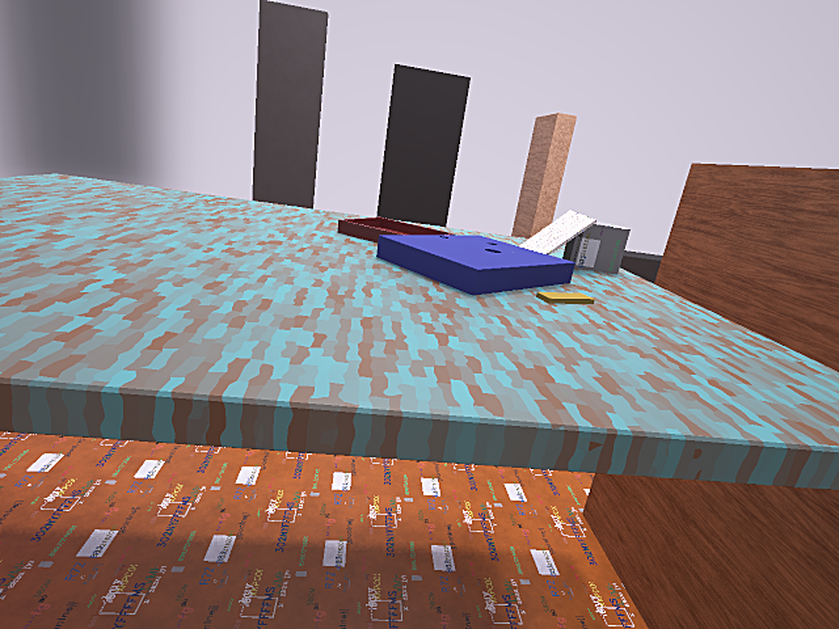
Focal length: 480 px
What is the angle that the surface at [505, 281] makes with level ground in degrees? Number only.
90

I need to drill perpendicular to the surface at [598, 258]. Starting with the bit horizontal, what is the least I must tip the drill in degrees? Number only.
0

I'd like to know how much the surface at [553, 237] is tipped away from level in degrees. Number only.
45

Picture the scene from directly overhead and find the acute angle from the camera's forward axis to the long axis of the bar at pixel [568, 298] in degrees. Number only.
63

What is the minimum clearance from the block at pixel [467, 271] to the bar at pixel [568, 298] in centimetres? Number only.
2.7

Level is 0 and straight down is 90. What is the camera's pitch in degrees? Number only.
18

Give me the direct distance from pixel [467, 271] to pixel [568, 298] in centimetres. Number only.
11.9

